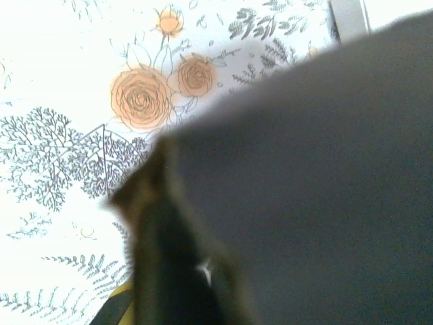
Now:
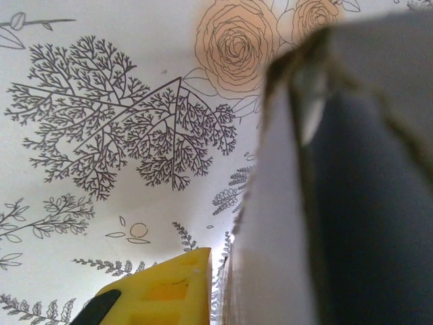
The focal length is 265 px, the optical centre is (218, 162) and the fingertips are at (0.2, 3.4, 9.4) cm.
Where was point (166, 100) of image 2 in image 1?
[95, 139]
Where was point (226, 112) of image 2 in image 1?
[140, 142]
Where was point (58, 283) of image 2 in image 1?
[31, 273]
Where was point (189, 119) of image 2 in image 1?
[113, 150]
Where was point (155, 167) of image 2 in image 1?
[94, 185]
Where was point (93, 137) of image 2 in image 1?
[46, 169]
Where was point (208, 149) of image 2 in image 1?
[130, 168]
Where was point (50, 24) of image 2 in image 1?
[11, 102]
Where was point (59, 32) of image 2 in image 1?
[17, 106]
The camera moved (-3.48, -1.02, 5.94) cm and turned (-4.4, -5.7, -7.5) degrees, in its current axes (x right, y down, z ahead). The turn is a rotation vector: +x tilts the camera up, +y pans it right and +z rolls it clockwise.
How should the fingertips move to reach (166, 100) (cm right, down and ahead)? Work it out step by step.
Match in image 1: (95, 139)
Lens distortion: small
Corrected for the turn = (95, 139) rotated by (4.4, 5.7, 7.5) degrees = (130, 106)
Parallax in x = 130 − 166 = -36 px
Pixels from centre = 130 − 218 = -88 px
Depth = (focal length × move right − pixels from centre × move ahead) ÷ parallax = (265 × (-3.48) − (-88) × 5.94) ÷ (-36) = (-922.2 − (-522.72)) ÷ (-36) = -399.48 ÷ (-36) = 11.1 cm
Right of the camera = (x − centre x) × depth ÷ focal length = (166 − 218) × 11.1 ÷ 265 = -2.2 cm
Down from the camera = (y − centre y) × depth ÷ focal length = (100 − 162) × 11.1 ÷ 265 = -2.6 cm
From the fingertips = (right, down, depth) − fingertips = (-2.2, -2.6, 11.1) − (0.2, 3.4, 9.4) = (-2.4, -6.0, 1.7) cm
Between the fingers? no
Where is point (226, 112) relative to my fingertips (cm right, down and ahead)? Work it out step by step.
Match in image 1: (140, 142)
Lens distortion: small
Corrected for the turn = (140, 142) rotated by (4.4, 5.7, 7.5) degrees = (172, 114)
Parallax in x = 172 − 226 = -54 px
Pixels from centre = 172 − 218 = -46 px
Depth = (focal length × move right − pixels from centre × move ahead) ÷ parallax = (265 × (-3.48) − (-46) × 5.94) ÷ (-54) = (-922.2 − (-273.24)) ÷ (-54) = -648.96 ÷ (-54) = 12.0 cm
Right of the camera = (x − centre x) × depth ÷ focal length = (226 − 218) × 12.0 ÷ 265 = 0.4 cm
Down from the camera = (y − centre y) × depth ÷ focal length = (112 − 162) × 12.0 ÷ 265 = -2.3 cm
From the fingertips = (right, down, depth) − fingertips = (0.4, -2.3, 12.0) − (0.2, 3.4, 9.4) = (0.2, -5.7, 2.6) cm
Between the fingers? no
